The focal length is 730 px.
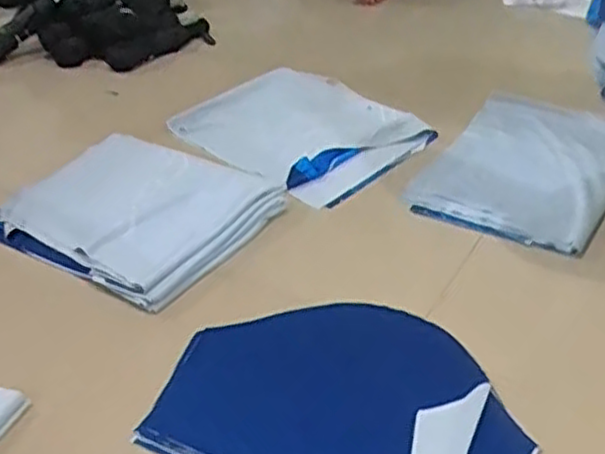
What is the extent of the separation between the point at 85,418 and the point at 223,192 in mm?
440

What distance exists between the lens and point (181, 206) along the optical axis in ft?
3.798

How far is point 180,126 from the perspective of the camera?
140.6 centimetres

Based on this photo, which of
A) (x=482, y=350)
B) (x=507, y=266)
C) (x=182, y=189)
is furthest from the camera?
(x=182, y=189)

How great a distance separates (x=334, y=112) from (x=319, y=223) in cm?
38.4

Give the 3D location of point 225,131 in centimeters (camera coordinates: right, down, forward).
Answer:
(-14.9, -18.5, 141.3)

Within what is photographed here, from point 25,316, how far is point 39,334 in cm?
3.3

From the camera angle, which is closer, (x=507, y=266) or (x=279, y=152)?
(x=507, y=266)

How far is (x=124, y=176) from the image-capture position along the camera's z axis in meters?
1.227

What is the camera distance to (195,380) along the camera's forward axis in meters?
0.873

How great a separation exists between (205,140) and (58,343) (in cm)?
49.3

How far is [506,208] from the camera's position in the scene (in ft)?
3.746

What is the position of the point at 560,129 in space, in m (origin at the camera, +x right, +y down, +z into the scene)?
(0.476, -0.180, 1.320)

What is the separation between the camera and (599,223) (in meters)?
1.088

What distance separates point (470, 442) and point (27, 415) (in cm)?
51.1

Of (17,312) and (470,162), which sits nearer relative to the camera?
(17,312)

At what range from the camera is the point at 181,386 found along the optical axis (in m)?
0.870

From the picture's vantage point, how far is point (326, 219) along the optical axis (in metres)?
1.149

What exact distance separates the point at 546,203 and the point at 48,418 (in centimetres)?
78.8

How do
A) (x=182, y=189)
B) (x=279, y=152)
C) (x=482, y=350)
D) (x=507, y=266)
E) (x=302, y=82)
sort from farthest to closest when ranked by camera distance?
1. (x=302, y=82)
2. (x=279, y=152)
3. (x=182, y=189)
4. (x=507, y=266)
5. (x=482, y=350)

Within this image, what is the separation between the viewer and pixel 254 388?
2.822 ft

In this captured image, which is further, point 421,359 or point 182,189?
point 182,189

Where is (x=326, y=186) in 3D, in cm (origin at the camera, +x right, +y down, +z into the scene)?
(4.0, -6.8, 120.8)
